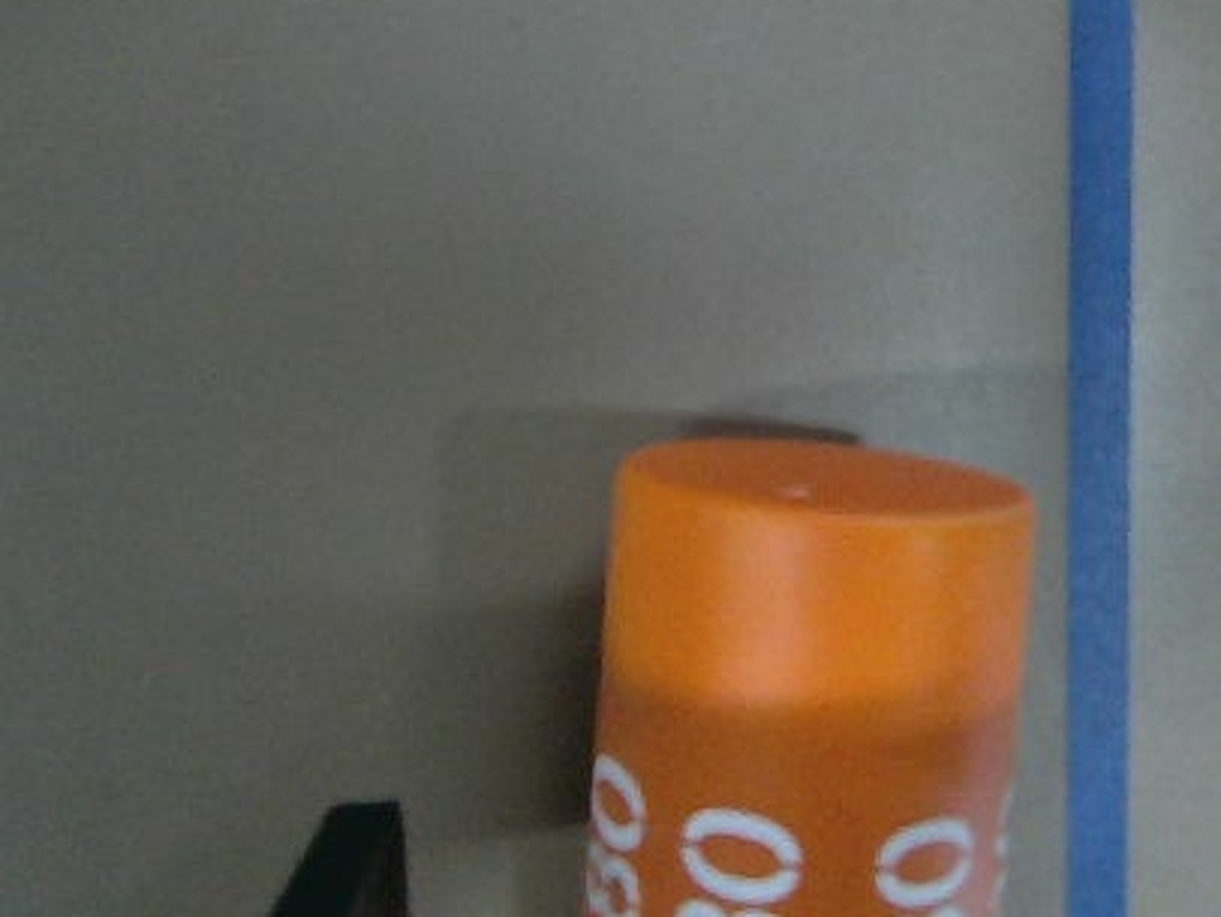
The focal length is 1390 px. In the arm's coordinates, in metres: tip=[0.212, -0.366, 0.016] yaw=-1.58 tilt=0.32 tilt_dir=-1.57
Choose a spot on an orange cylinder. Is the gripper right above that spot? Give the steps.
Orange cylinder: at (816, 680)
Going straight down, the gripper lands at: (837, 820)
Error right in the image: about -0.009 m
Error up in the image: about 0.024 m
Image right, in the arm's axes = (cos(yaw), sin(yaw)) = (cos(-1.58), sin(-1.58)) = (-0.009, -1.000)
Image up, in the arm's axes = (-sin(yaw), cos(yaw)) = (1.000, -0.009)
Move = error right * image right + error up * image up = -0.009 * (-0.009, -1.000) + 0.024 * (1.000, -0.009) = (0.024, 0.009) m
New position = tip + move = (0.212, -0.366) + (0.024, 0.009) = (0.236, -0.357) m
Distance to move = sqrt(0.024^2 + 0.009^2) = 0.026 m
Lined up (within 0.02 m)? 0.026 >= 0.02, so no
